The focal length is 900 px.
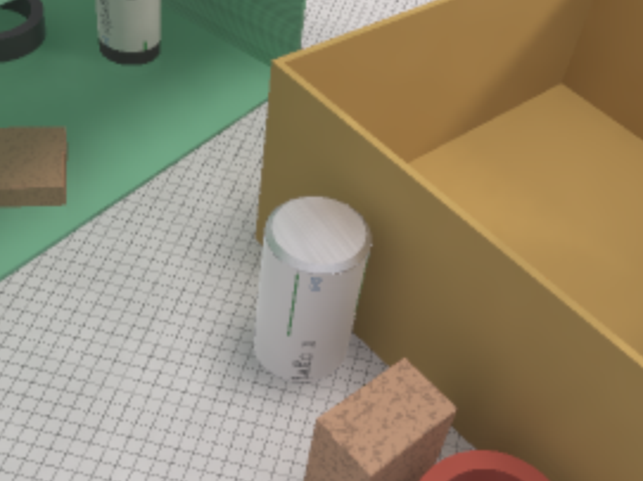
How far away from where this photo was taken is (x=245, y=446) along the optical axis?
588 mm

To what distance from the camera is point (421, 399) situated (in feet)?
1.694

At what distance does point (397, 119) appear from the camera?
73.3cm

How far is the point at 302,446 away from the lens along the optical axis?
592mm

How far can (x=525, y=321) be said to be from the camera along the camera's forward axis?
505mm

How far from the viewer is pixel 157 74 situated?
0.832 metres
